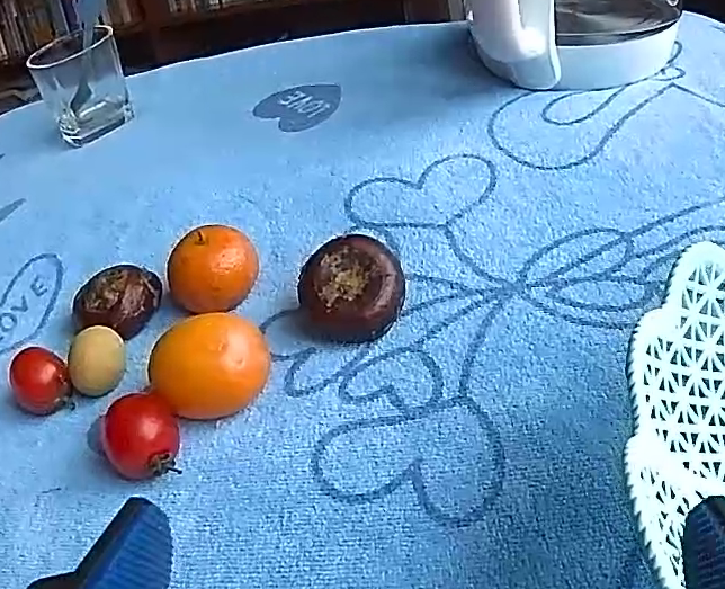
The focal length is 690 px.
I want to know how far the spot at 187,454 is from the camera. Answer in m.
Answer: 0.24 m
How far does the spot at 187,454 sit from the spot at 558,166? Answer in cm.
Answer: 23 cm
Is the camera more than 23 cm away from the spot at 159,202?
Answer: yes
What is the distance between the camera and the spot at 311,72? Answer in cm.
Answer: 51 cm
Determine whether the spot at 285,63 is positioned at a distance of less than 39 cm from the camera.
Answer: no
